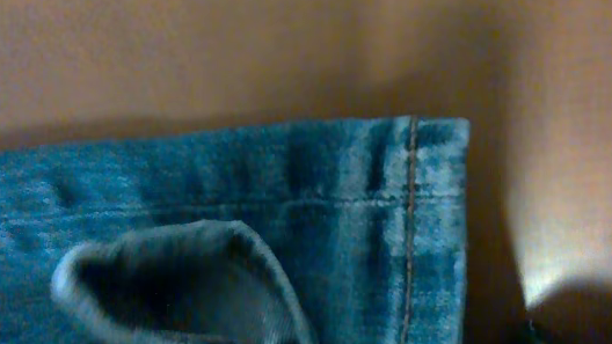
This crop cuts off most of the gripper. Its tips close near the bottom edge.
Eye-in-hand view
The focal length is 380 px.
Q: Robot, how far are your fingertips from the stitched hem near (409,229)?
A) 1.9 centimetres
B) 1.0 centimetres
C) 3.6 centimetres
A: C)
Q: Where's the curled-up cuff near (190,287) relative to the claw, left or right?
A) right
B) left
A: B)
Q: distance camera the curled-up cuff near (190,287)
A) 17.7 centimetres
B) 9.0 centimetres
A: B)
